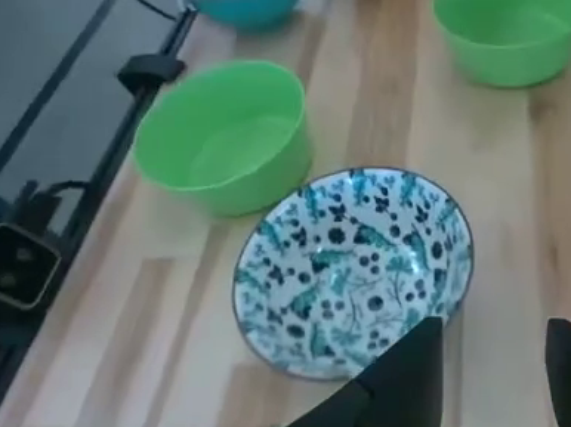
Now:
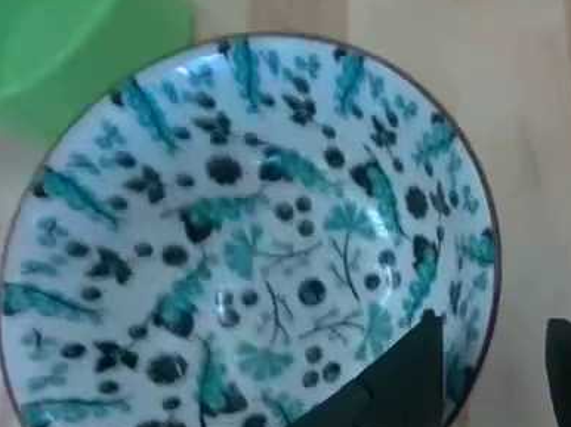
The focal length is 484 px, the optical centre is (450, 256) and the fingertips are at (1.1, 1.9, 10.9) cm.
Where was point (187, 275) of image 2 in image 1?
[309, 289]
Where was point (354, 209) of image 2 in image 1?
[402, 259]
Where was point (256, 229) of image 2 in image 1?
[348, 269]
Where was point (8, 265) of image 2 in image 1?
[241, 261]
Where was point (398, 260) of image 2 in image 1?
[425, 284]
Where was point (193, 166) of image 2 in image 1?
[322, 231]
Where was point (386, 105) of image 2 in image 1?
[425, 198]
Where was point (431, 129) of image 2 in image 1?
[445, 206]
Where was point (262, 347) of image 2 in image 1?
[345, 331]
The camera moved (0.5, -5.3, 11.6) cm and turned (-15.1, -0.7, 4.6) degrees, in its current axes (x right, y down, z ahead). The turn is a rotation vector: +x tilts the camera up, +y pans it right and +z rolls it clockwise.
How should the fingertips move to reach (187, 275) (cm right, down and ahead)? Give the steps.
In image 1: (309, 289)
Lens distortion: small
Without the rotation = (309, 289) rotated by (15.1, 0.7, -4.6) degrees = (311, 172)
Disparity in x = 311 - 187 = 124 px
Pixels from centre = 311 - 450 = -139 px
Depth = (focal length · move right - pixels from centre · move ahead) / disparity = (484 · 0.5 - (-139) · 11.6) / 124 = (242 - (-1612.4)) / 124 = 1854.4 / 124 = 15.0 cm
Right of the camera = (x - centre x) · depth / focal length = (187 - 450) · 15.0 / 484 = -8.2 cm
Down from the camera = (y - centre y) · depth / focal length = (275 - 256) · 15.0 / 484 = 0.6 cm
Offset = (right, down, depth) - fingertips = (-8.2, 0.6, 15.0) - (1.1, 1.9, 10.9) = (-9.3, -1.3, 4.1) cm
Is that point where the fingertips would close? no
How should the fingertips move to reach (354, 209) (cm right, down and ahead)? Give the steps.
In image 1: (402, 259)
Lens distortion: small
Without the rotation = (402, 259) rotated by (15.1, 0.7, -4.6) degrees = (402, 133)
Disparity in y = 133 - 209 = -76 px
Pixels from centre = 133 - 256 = -123 px
Depth = (focal length · move down - pixels from centre · move ahead) / disparity = (484 · (-5.3) - (-123) · 11.6) / (-76) = (-2565.2 - (-1426.8)) / (-76) = -1138.4 / (-76) = 15.0 cm
Right of the camera = (x - centre x) · depth / focal length = (354 - 450) · 15.0 / 484 = -3.0 cm
Down from the camera = (y - centre y) · depth / focal length = (209 - 256) · 15.0 / 484 = -1.5 cm
Offset = (right, down, depth) - fingertips = (-3.0, -1.5, 15.0) - (1.1, 1.9, 10.9) = (-4.1, -3.4, 4.1) cm
Is that point where the fingertips would close? no
